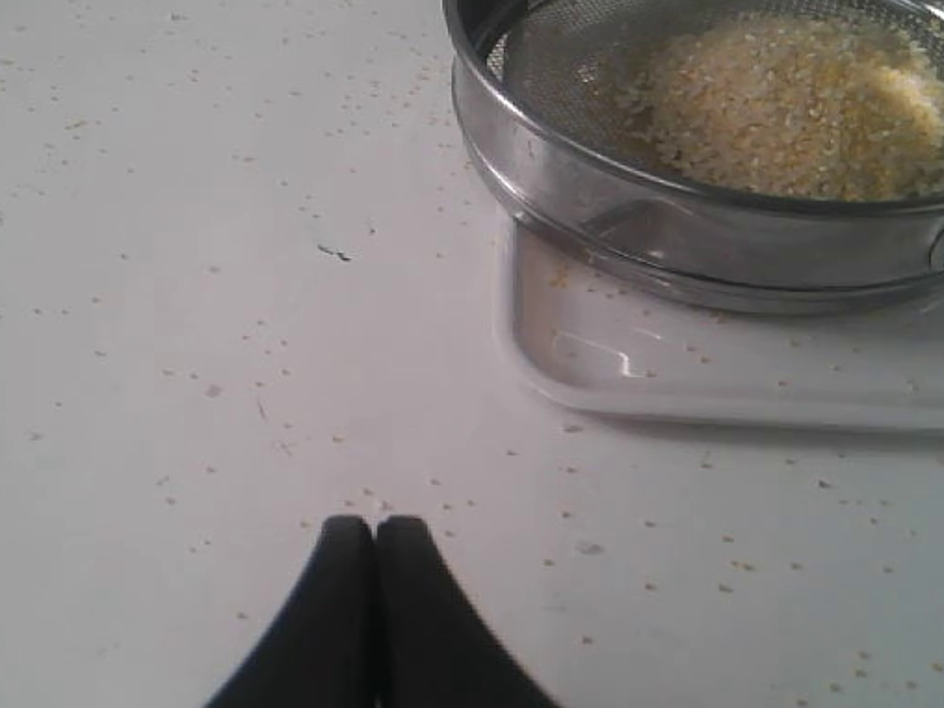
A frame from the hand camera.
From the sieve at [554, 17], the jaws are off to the left as seen in the photo.
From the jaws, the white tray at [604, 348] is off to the right as seen in the photo.
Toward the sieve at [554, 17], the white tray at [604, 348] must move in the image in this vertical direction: up.
